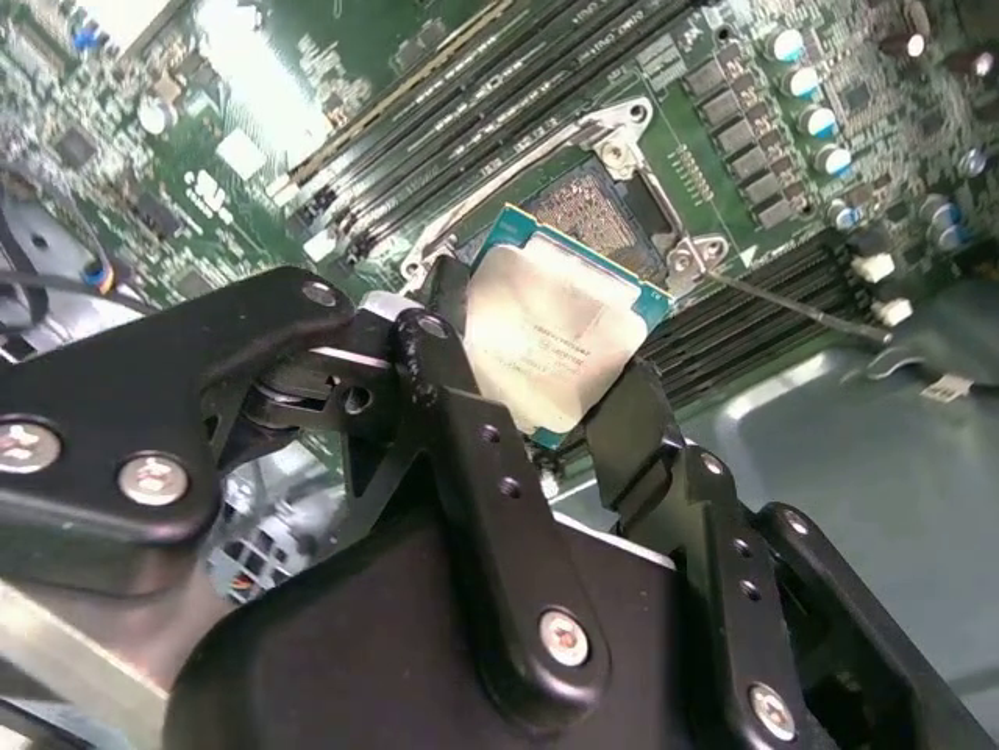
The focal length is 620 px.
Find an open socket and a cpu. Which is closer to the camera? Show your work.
Open socket: pixel (589, 202), depth ≈ 21.3 cm
Cpu: pixel (547, 347), depth ≈ 14.5 cm
Compare the depths: 14.5 < 21.3
Closer to the camera: cpu
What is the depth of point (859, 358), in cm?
23.6
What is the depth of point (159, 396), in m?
0.069
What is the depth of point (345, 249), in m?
0.217
